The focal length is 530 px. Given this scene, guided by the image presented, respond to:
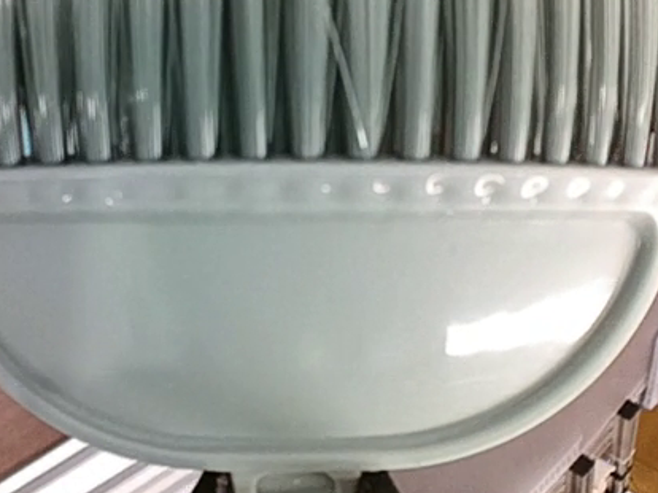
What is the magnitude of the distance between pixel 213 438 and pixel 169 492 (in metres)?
0.27

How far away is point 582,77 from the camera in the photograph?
6.3 cm

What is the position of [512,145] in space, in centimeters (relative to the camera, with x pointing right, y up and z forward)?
(2.3, 1.2, 6.4)

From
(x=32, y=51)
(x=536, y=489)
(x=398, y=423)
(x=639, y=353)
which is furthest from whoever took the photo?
(x=639, y=353)

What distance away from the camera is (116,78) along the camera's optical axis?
0.196 ft

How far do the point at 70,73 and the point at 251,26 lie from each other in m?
0.03

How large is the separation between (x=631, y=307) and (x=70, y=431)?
92mm

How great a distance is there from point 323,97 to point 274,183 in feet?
0.04

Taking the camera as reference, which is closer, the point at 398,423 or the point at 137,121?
the point at 137,121

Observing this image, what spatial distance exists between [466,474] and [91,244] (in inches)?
19.59

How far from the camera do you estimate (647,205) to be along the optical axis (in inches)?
2.71

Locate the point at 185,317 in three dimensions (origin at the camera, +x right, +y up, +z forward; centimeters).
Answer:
(-1.9, -1.0, 7.0)

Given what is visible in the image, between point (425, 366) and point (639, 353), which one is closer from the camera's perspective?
point (425, 366)

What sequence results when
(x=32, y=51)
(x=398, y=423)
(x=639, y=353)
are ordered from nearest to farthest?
(x=32, y=51), (x=398, y=423), (x=639, y=353)

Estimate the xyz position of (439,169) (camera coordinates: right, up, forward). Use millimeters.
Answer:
(13, 9, 63)

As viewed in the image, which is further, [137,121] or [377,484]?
[377,484]

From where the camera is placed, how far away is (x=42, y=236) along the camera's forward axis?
2.54 inches

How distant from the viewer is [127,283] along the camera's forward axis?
2.67 inches

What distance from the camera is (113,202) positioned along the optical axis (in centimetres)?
6.3

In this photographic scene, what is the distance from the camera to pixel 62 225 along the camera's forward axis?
64mm

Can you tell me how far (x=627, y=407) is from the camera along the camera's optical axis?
0.67 metres

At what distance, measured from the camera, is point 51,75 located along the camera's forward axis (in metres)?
0.06
